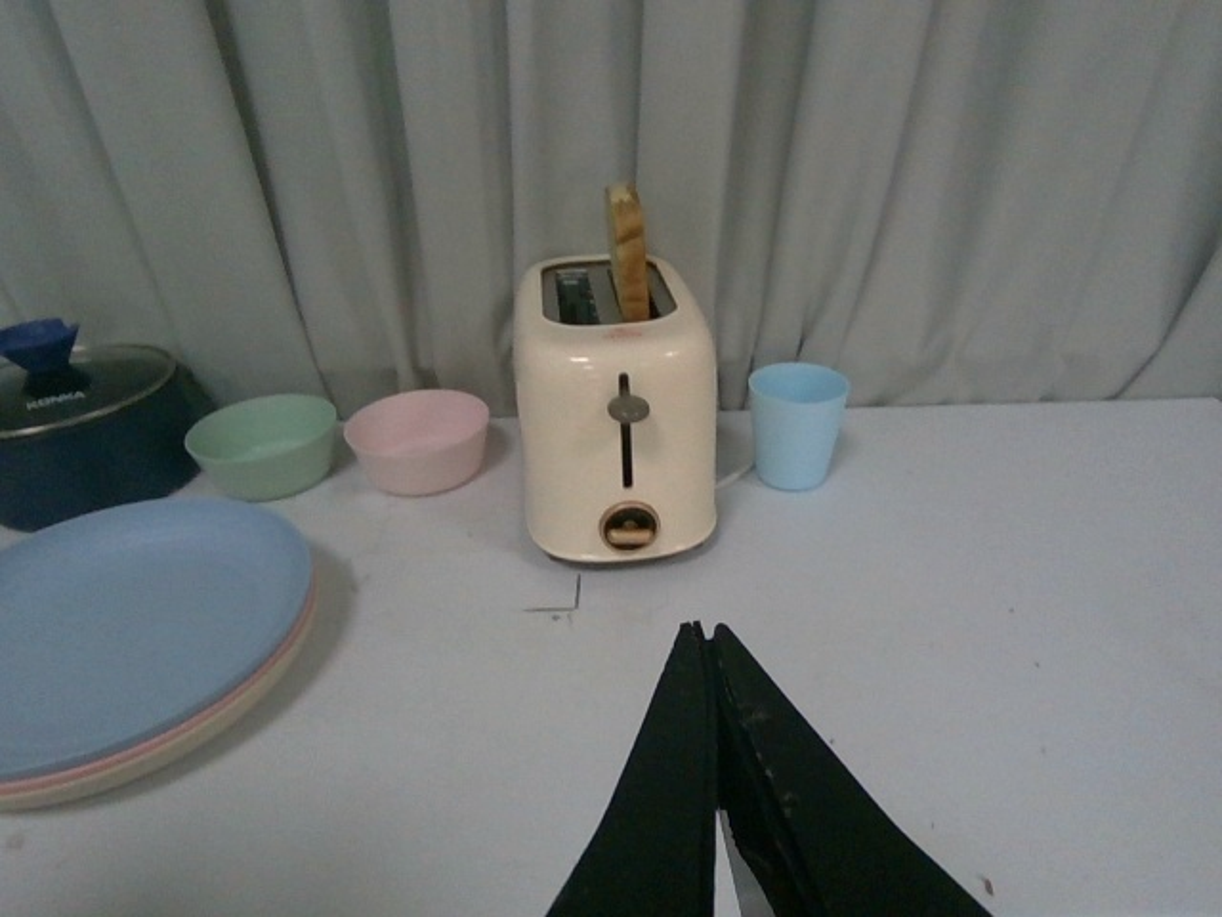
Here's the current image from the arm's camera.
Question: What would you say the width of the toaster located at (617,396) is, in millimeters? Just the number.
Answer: 124

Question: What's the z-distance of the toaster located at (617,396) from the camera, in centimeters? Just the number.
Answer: 45.1

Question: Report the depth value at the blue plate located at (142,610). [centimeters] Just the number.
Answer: 48.6

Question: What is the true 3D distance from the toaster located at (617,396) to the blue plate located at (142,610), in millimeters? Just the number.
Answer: 336

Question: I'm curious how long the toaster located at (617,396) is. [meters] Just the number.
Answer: 0.184

